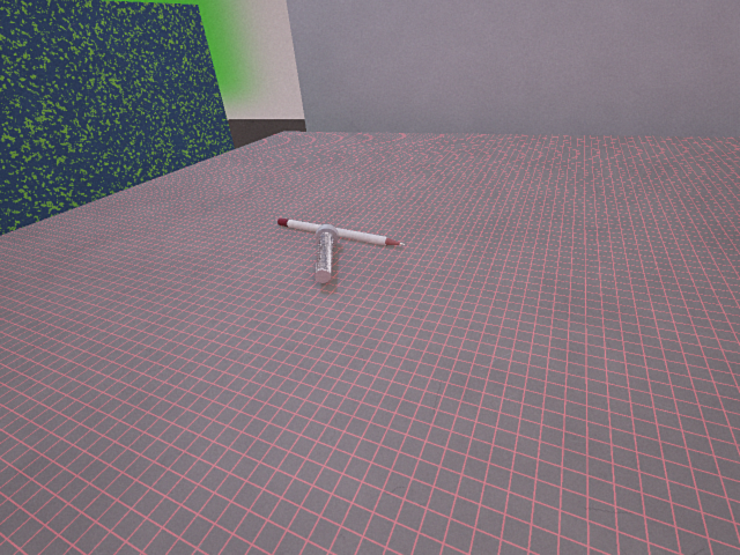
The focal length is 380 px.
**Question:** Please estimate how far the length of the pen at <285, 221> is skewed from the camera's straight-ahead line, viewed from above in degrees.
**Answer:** 57 degrees

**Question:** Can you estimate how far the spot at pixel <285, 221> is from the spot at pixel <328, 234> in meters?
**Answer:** 0.071 m

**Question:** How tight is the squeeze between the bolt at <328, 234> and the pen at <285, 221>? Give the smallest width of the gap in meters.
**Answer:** 0.008 m

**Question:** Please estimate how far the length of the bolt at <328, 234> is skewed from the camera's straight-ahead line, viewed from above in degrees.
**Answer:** 0 degrees

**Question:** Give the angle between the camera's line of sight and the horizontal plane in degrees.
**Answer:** 32 degrees

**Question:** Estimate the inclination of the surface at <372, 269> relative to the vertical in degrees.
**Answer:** 90 degrees

